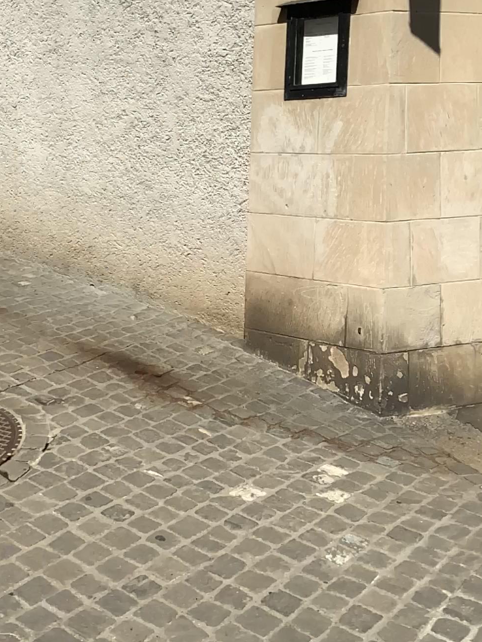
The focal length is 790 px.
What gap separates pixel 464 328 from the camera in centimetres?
379

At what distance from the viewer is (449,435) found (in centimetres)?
353

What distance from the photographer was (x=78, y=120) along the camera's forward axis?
184 inches

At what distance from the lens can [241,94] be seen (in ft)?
13.0

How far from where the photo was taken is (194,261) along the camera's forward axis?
4.40 m

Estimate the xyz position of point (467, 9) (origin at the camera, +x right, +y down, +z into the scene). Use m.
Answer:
(1.02, -1.41, 3.54)

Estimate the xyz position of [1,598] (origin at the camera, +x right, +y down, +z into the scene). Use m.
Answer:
(-0.65, 0.75, 2.16)

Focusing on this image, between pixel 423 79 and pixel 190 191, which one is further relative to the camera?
pixel 190 191

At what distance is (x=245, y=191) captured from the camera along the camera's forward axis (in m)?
4.00

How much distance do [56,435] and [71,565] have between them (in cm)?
85

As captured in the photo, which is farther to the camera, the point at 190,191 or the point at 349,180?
the point at 190,191

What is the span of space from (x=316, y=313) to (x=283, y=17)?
1414mm

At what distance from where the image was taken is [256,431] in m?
3.33

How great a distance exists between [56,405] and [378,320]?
1.50 meters

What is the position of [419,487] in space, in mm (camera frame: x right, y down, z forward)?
(656, 610, 2953)

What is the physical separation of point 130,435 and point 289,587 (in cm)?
109

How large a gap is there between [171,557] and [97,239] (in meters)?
2.76

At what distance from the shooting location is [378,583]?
2321 millimetres

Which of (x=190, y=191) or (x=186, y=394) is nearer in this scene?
(x=186, y=394)

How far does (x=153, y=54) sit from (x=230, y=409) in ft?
6.68

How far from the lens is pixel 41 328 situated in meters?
4.17
